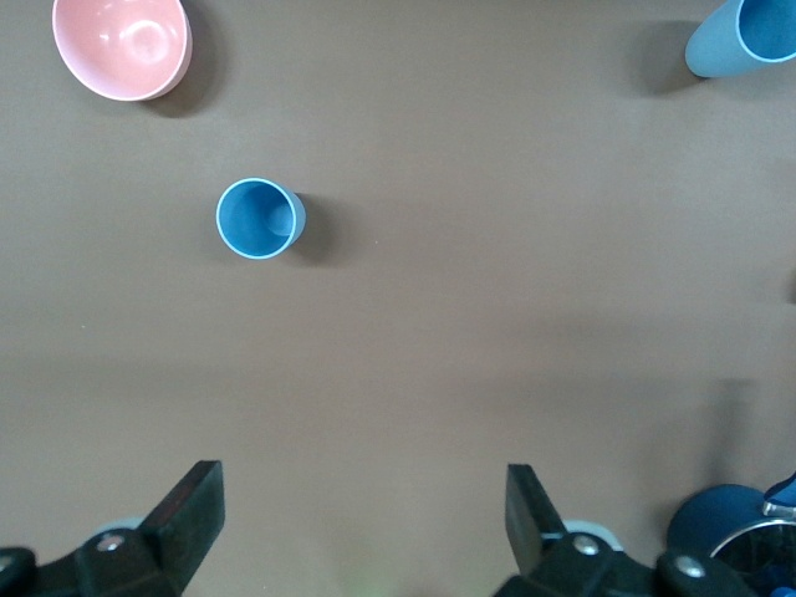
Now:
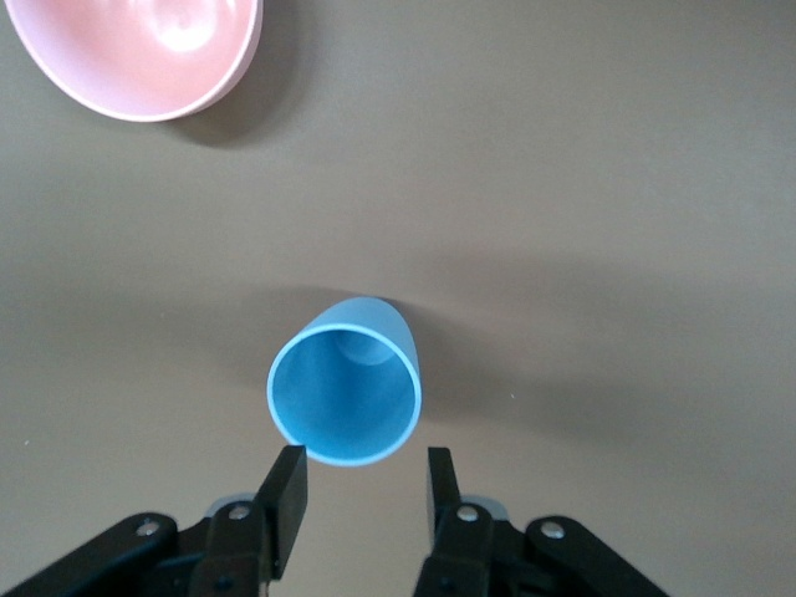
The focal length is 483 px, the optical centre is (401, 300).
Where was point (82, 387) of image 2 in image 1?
[107, 281]
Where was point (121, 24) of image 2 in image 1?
[115, 53]
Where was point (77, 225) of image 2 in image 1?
[97, 176]
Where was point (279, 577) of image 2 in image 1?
on the gripper
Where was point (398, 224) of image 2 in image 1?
[286, 149]
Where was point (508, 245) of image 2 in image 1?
[351, 153]
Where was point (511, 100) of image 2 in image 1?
[338, 69]
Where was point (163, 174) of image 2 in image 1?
[146, 137]
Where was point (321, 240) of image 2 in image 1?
[243, 165]
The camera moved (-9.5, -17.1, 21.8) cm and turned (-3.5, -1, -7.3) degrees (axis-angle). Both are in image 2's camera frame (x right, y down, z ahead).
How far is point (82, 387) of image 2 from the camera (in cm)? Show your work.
Match in image 1: (107, 281)
Lens distortion: small
Corrected for the turn = (107, 281) rotated by (3.5, 1, 7.3) degrees = (123, 215)
Disparity in y = 215 − 387 = -172 px
Pixels from centre = 215 − 300 = -85 px
Depth = (focal length × move down − pixels from centre × move ahead) ÷ disparity = (483 × (-17.1) − (-85) × 21.8) ÷ (-172) = (-8259.3 − (-1853)) ÷ (-172) = -6406.3 ÷ (-172) = 37.2 cm
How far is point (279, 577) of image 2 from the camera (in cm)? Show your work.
Match in image 1: it moves with the camera, so can't triangulate
Depth ≈ 12.9 cm
